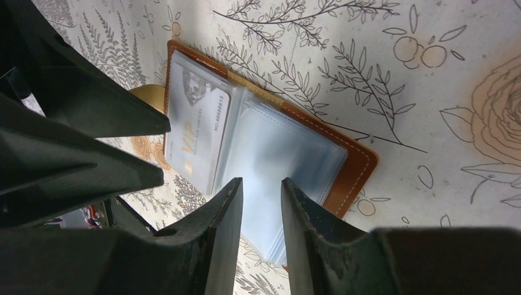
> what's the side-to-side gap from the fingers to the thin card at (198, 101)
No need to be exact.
0.04 meters to the left
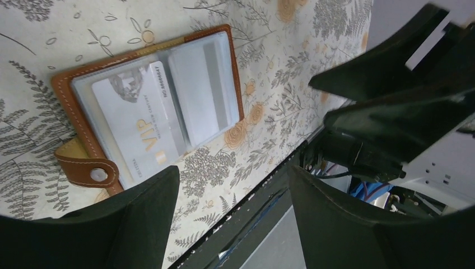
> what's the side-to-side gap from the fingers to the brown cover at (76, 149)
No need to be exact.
0.11 meters to the left
